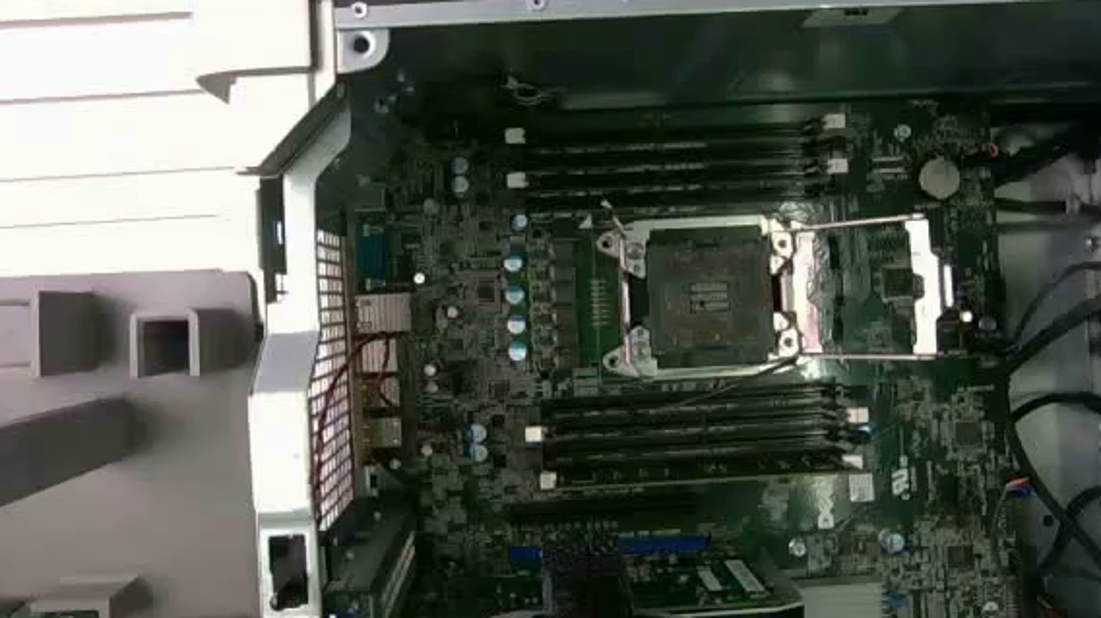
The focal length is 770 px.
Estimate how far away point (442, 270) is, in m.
0.362
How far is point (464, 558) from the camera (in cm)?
35.8
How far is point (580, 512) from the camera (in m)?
0.358
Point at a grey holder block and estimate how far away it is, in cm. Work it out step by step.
Location: (194, 343)
Opposite edges: (131, 345), (244, 340)
Size in the image = √((244 - 131)² + (345 - 340)²) = 113 px
Physical size ≈ 5.3 cm
Distance = focal length · physical size / size in the image = 770 · 5.3 / 113 = 36.1 cm
